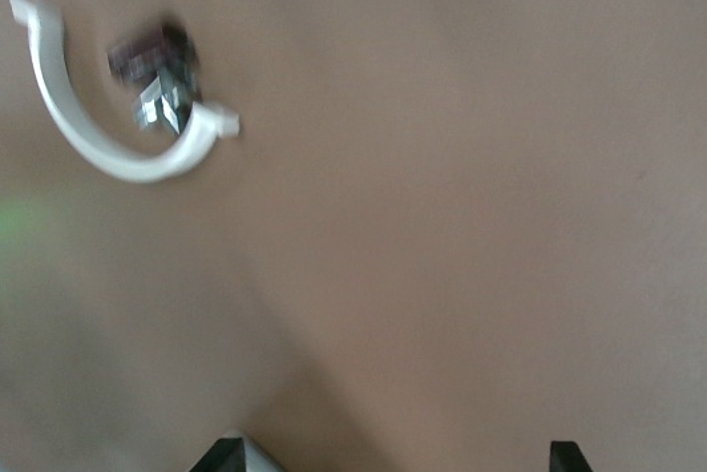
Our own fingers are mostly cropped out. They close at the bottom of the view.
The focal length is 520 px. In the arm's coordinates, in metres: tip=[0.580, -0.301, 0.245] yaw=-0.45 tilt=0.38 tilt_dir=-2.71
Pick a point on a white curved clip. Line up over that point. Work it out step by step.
White curved clip: pixel (210, 121)
Where the gripper would land: (497, 236)
Error right in the picture ≈ -0.221 m
Error up in the picture ≈ 0.085 m
Picture right, in the arm's axes = (cos(yaw), sin(yaw)) = (cos(-0.45), sin(-0.45)) = (0.900, -0.435)
Picture up, in the arm's axes = (-sin(yaw), cos(yaw)) = (0.435, 0.900)
Move = error right × picture right + error up × picture up = -0.221 × (0.900, -0.435) + 0.085 × (0.435, 0.900) = (-0.162, 0.173) m
Target = tip + move = (0.580, -0.301) + (-0.162, 0.173) = (0.418, -0.128) m
Length of the move = √((-0.162)² + 0.173²) = 0.237 m
Lined up already (within 0.02 m)? 0.237 ≥ 0.02, so no
